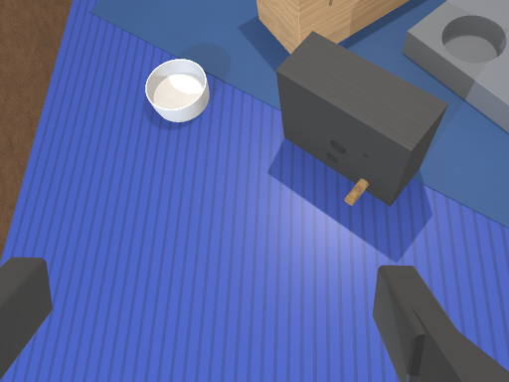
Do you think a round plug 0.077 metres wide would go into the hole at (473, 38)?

no

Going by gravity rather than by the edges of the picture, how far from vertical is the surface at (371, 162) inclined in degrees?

0°

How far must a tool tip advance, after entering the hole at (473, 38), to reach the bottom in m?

0.023 metres

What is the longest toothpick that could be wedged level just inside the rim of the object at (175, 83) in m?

0.057 metres

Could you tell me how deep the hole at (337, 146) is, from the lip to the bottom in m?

0.005 metres

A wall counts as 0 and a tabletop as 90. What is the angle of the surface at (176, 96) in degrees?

90°

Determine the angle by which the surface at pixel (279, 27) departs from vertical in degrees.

0°

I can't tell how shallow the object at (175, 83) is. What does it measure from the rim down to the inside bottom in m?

0.018 metres

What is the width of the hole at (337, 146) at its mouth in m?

0.015 metres

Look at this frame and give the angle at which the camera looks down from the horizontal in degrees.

65°

